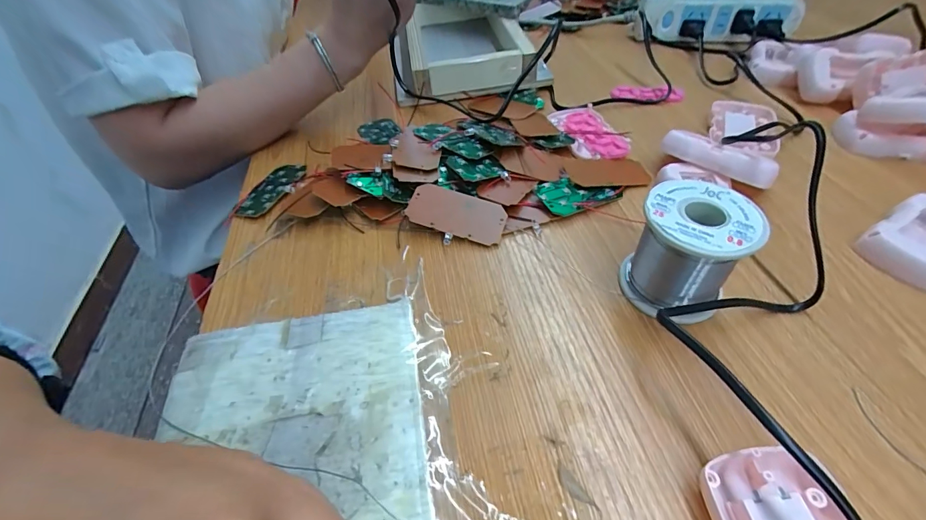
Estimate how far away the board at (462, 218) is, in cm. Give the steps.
Endpoints: (409, 200), (504, 229)
True size ≈ 7.7 cm
Size in pixels = sqrt((504 - 409)^2 + (229 - 200)^2) = 99 px
Focal length ≈ 410 px
Depth = focal length * true size / size in pixels = 410 * 7.7 / 99 = 31.9 cm
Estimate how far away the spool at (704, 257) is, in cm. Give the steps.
Endpoints: (620, 288), (767, 219)
True size ≈ 10.0 cm
Size in pixels = sqrt((767 - 620)^2 + (288 - 219)^2) = 162 px
Depth = focal length * true size / size in pixels = 410 * 10.0 / 162 = 25.3 cm
